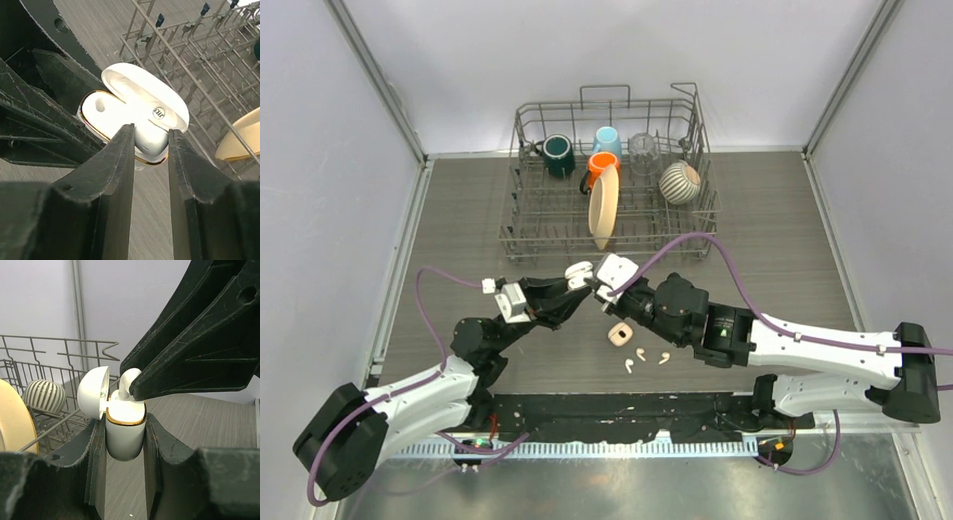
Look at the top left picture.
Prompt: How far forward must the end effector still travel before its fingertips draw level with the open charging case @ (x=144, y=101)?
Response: 2.0 centimeters.

